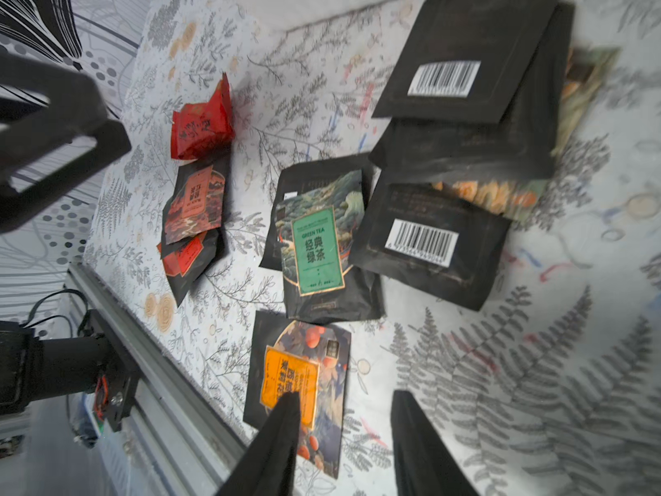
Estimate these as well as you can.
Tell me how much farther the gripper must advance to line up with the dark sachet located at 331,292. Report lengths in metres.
Roughly 0.08 metres
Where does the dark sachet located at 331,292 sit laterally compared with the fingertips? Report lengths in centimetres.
Left by 1 centimetre
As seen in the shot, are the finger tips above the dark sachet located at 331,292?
No
